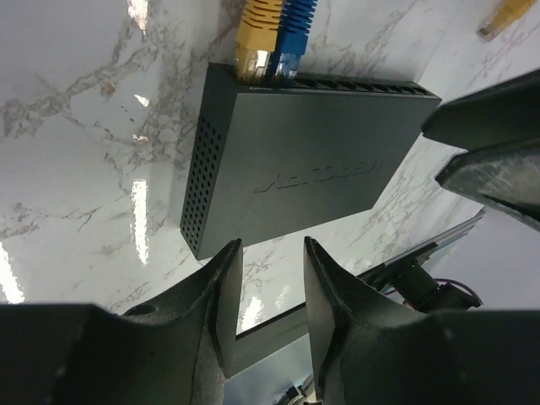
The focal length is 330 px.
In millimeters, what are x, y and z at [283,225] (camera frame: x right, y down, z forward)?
(5, 14, 211)

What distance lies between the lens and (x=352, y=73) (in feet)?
0.621

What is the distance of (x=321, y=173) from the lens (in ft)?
0.637

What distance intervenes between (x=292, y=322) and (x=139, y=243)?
32.2 cm

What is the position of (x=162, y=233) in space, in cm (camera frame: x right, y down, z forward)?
(-6.5, 1.7, 19.0)

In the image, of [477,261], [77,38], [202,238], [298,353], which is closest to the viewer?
[77,38]

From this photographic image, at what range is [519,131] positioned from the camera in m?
0.125

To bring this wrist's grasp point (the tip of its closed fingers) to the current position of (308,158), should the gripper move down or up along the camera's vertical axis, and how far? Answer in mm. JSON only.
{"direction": "up", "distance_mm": 43}

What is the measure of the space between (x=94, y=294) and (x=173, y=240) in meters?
0.055

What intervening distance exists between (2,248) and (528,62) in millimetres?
437

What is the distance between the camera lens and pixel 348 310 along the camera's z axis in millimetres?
72

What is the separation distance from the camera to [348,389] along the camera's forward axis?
0.215 feet

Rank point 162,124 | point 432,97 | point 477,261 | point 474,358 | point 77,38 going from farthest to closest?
point 477,261, point 432,97, point 162,124, point 77,38, point 474,358

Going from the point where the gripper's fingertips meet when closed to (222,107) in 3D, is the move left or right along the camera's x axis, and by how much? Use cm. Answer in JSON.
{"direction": "left", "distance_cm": 2.0}

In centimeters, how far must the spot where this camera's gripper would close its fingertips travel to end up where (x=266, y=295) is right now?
21.1

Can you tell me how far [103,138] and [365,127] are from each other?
134 mm

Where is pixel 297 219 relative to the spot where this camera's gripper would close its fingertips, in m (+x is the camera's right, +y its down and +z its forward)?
(0.016, -0.008, 0.067)

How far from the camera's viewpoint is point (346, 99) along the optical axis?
16.2 centimetres

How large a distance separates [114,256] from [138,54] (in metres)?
0.111

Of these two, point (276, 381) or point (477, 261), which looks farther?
point (477, 261)

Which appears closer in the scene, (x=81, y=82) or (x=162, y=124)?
(x=81, y=82)

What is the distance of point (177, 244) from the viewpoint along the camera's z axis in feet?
0.672

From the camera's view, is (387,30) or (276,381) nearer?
(387,30)

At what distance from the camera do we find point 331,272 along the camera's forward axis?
0.335ft

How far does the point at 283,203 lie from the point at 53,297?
0.442 feet

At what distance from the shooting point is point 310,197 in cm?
20.6

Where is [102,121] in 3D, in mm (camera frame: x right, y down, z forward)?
(-67, -32, 127)
